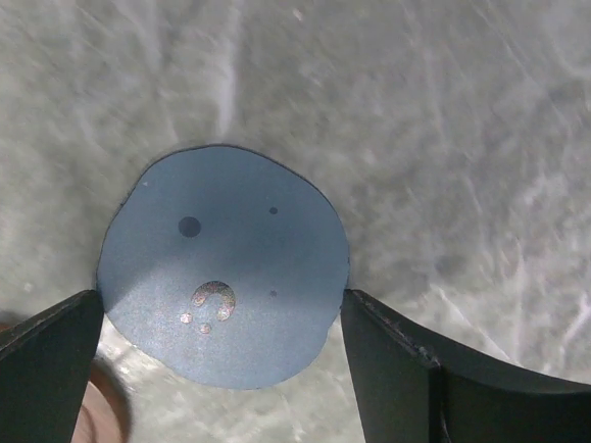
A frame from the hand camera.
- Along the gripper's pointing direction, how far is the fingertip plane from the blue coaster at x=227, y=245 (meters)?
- 0.010 meters
